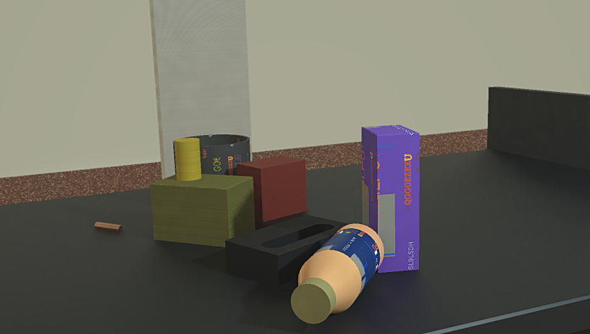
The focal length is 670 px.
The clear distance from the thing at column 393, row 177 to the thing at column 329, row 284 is 0.8 centimetres.
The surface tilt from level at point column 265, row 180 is 90°.
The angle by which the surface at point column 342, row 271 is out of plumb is 41°.
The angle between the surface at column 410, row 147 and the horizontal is 90°.
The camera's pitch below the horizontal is 11°.
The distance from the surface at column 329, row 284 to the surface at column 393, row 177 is 13.9 centimetres.
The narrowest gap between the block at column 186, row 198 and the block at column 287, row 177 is 3.5 centimetres.
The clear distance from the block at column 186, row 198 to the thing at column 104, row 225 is 5.4 centimetres.
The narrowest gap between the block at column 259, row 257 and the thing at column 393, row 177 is 0.6 centimetres.
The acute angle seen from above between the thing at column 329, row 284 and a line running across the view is 69°.
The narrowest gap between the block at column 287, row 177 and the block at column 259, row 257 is 8.8 centimetres.
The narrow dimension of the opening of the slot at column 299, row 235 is 2.2 centimetres.
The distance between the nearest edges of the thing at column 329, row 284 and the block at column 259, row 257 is 1.6 centimetres.
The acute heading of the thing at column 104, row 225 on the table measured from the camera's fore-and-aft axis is 62°.
